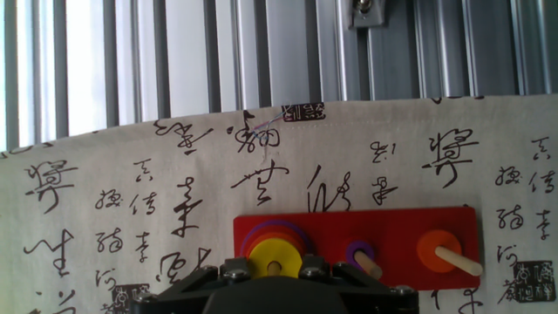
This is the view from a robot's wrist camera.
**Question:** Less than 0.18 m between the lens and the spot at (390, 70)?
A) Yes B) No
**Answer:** B) No

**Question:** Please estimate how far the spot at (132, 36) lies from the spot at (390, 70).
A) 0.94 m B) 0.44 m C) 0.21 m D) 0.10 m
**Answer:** C) 0.21 m

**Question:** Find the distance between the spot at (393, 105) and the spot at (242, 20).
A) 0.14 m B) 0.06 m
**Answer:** A) 0.14 m

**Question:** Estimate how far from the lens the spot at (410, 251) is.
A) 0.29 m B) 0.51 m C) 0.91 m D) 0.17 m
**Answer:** A) 0.29 m

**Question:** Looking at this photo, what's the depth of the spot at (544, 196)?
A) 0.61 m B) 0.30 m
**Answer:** B) 0.30 m

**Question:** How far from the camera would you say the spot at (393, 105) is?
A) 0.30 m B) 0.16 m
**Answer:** A) 0.30 m

